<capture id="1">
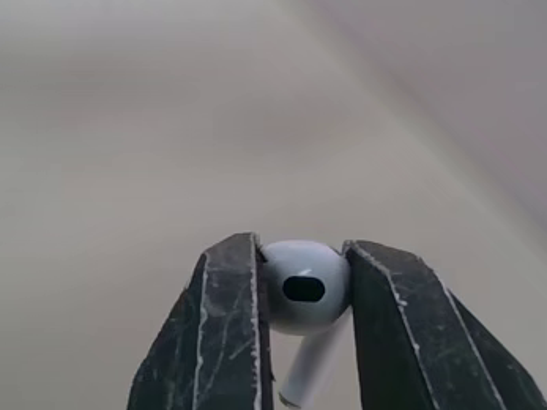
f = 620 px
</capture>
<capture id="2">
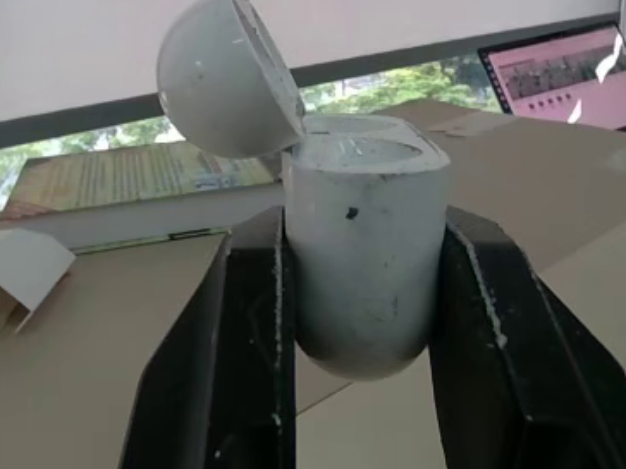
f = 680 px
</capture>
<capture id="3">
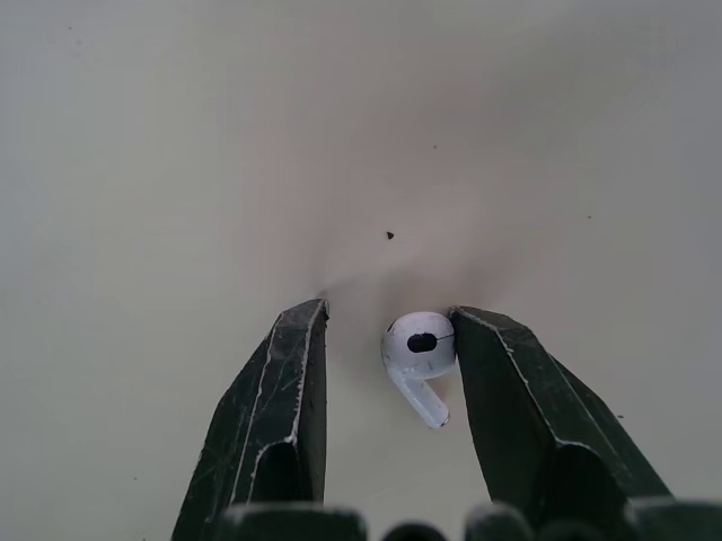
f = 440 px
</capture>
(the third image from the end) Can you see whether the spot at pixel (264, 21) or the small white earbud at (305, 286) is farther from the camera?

the spot at pixel (264, 21)

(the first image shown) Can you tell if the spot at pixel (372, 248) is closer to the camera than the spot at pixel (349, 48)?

yes

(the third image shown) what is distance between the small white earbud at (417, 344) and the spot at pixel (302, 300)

2.9 cm

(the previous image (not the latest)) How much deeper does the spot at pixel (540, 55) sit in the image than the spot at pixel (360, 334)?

98.7 cm

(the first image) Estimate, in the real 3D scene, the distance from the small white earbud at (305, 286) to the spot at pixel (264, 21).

23.5 cm

